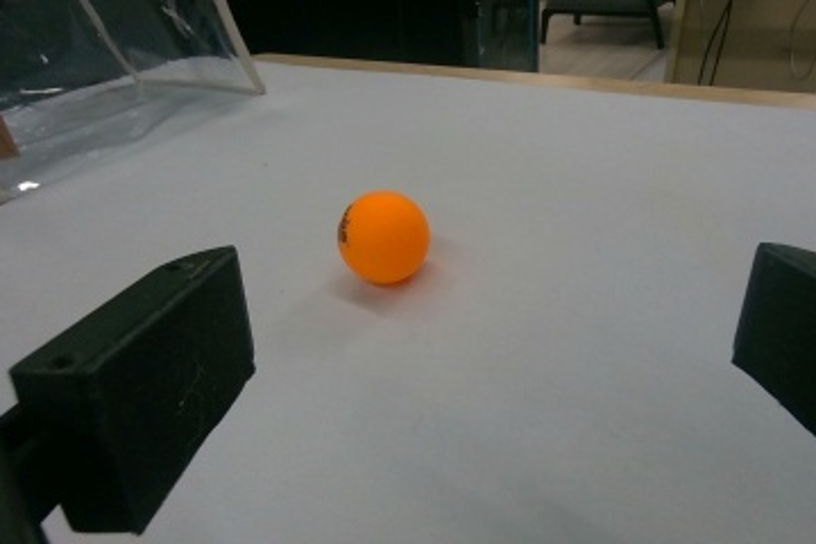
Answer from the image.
Q: How far off is the orange ball from whoever took this picture? Tell me briefly.
A: Maybe 0.203m.
Q: Quick check: width of the orange ball? Tell me briefly.
A: Something like 0.038m.
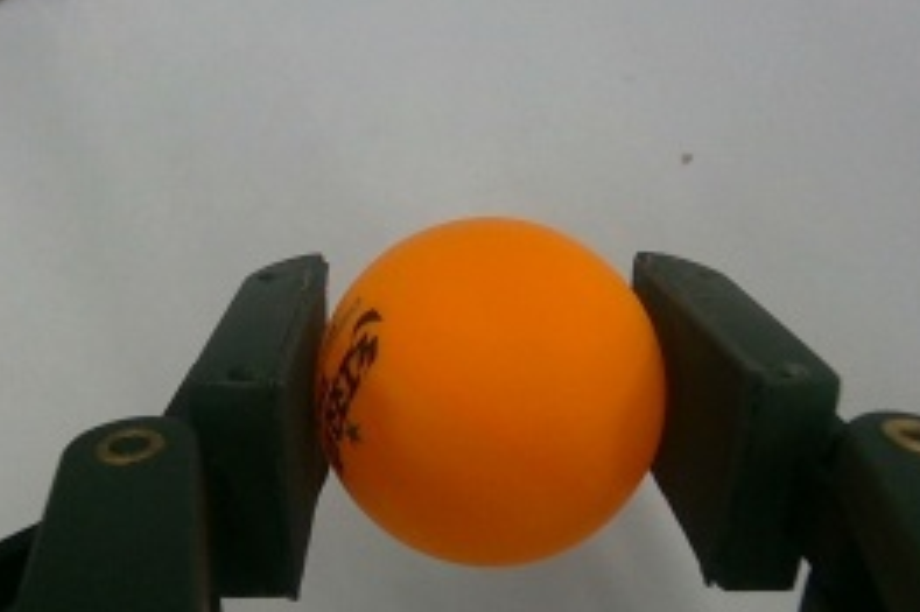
Q: How far off is the orange ping-pong ball from whoever took this picture? Tell me briefly.
A: Maybe 0.082m.
Q: Quick check: width of the orange ping-pong ball? Tell me briefly.
A: Something like 0.041m.
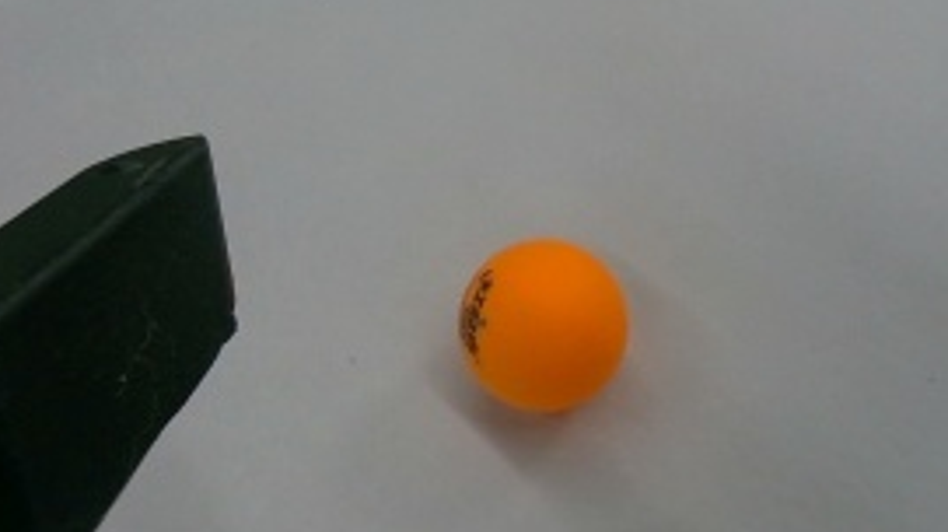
Q: How far off is the ball from whoever took this picture? Tell me briefly.
A: Maybe 0.168m.
Q: Quick check: width of the ball? Tell me briefly.
A: Something like 0.038m.
